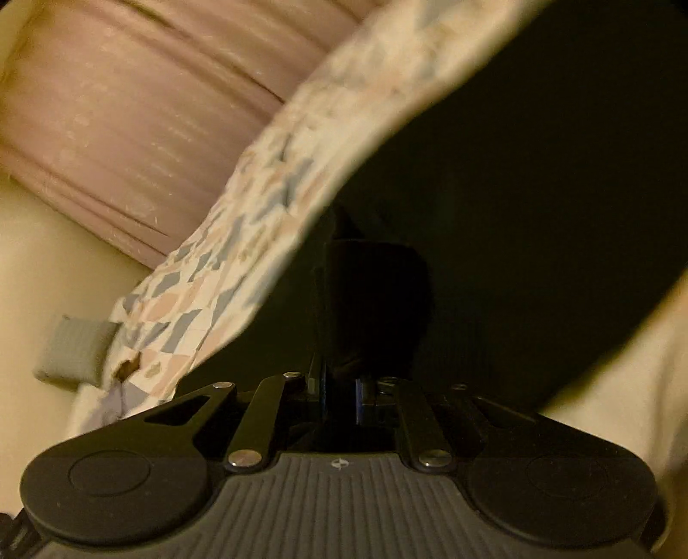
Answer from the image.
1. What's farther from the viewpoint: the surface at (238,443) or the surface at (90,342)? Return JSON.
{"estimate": "surface at (90,342)"}
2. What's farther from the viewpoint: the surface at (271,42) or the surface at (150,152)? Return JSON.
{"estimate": "surface at (150,152)"}
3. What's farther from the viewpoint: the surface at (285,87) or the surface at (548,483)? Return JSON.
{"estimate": "surface at (285,87)"}
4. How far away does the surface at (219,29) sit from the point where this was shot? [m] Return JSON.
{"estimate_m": 1.24}
